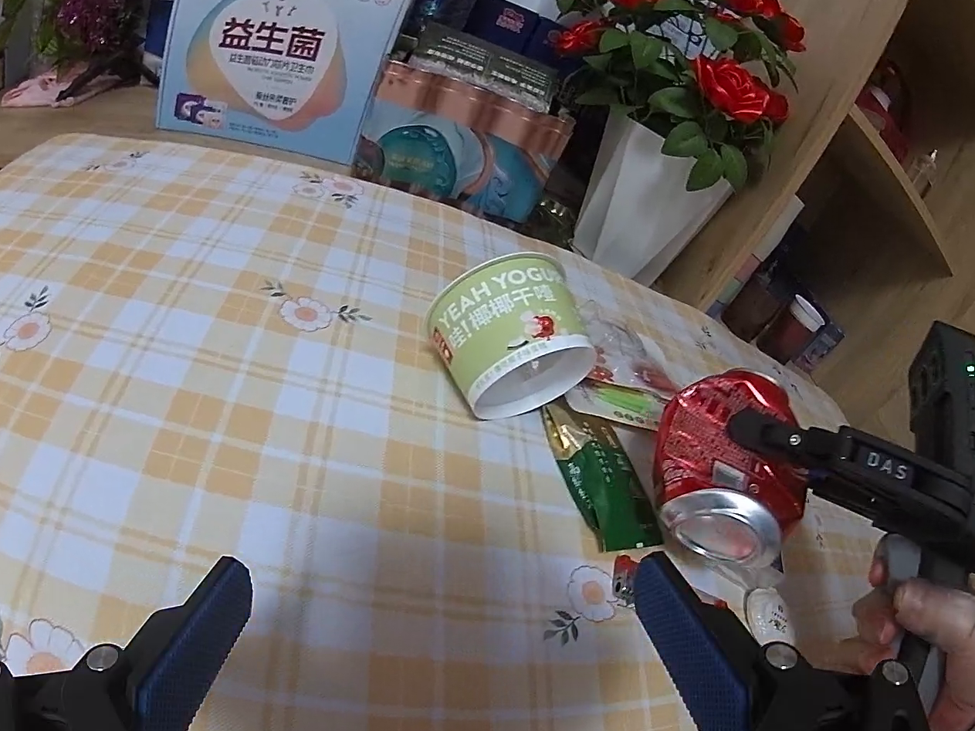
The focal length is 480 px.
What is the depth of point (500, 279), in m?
0.220
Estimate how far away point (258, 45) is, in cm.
37.3
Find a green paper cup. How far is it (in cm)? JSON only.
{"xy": [507, 336], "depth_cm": 21.4}
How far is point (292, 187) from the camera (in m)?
0.362
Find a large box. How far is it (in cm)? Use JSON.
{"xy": [280, 73], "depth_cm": 40.2}
